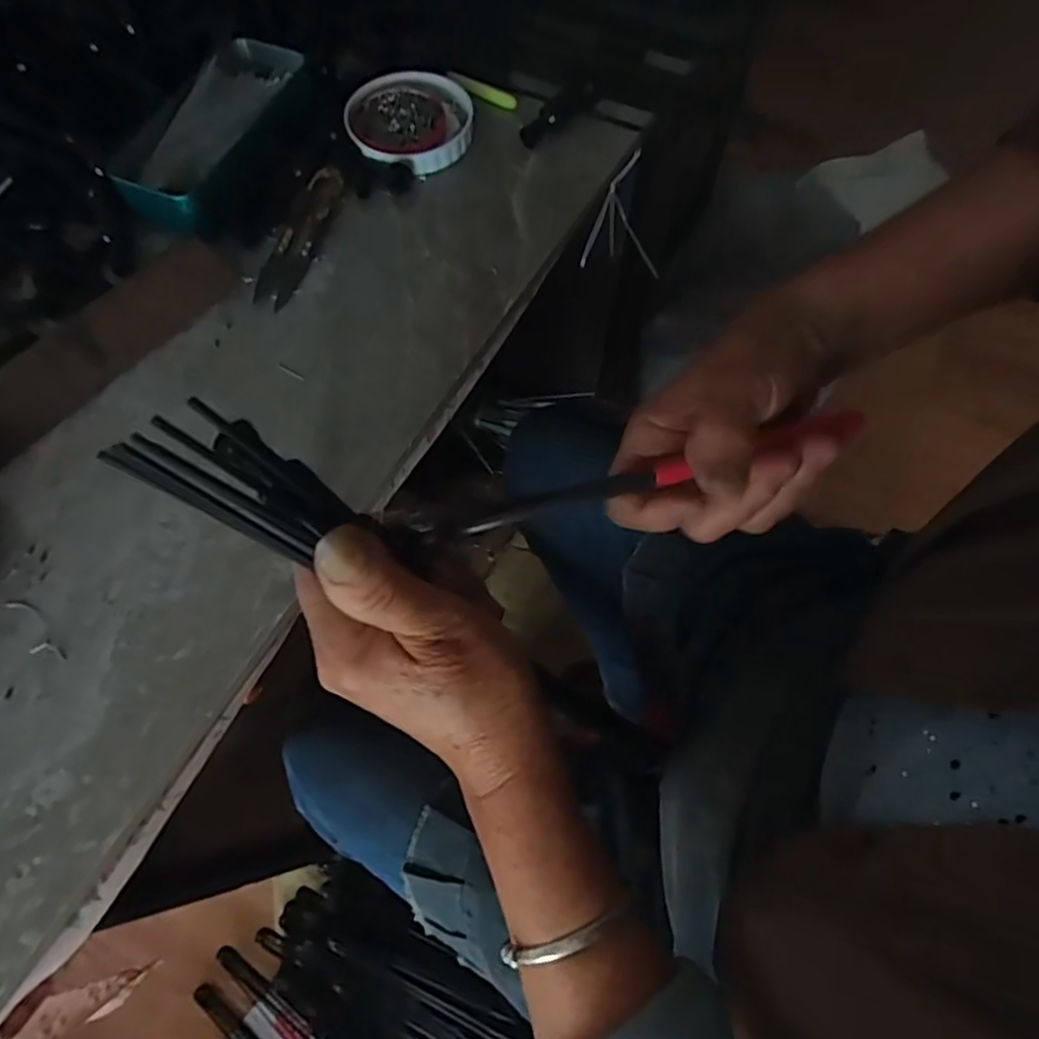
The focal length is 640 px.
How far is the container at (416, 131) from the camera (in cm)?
44.9
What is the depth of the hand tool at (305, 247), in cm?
41.1
